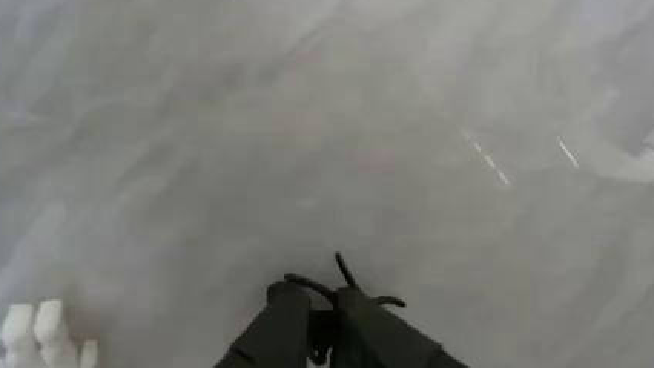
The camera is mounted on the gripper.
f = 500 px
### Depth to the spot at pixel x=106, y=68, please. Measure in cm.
7.3 centimeters

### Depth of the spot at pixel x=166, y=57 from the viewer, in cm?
7.5 centimeters

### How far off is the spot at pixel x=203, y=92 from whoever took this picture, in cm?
7.9 centimeters

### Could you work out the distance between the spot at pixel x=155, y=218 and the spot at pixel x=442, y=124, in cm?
5.5 centimeters

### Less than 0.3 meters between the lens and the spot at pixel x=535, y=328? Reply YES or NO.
YES

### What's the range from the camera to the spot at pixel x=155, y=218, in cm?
8.4 centimeters

